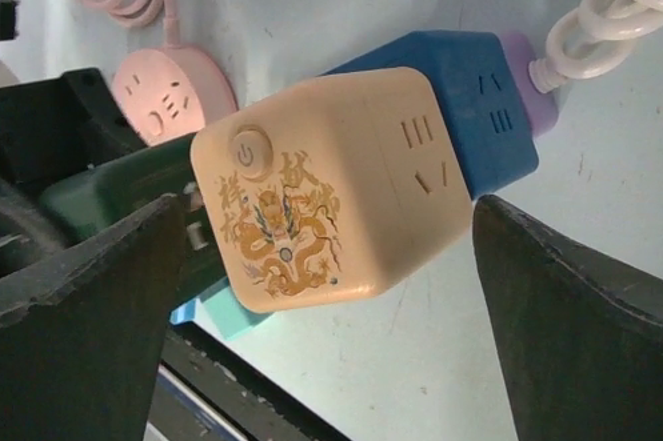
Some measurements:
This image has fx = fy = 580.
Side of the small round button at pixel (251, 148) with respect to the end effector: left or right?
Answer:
Left.
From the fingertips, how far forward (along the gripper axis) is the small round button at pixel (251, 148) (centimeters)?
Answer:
Something like 1.2 centimeters.
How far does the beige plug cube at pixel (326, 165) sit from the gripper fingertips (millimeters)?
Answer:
16 millimeters.
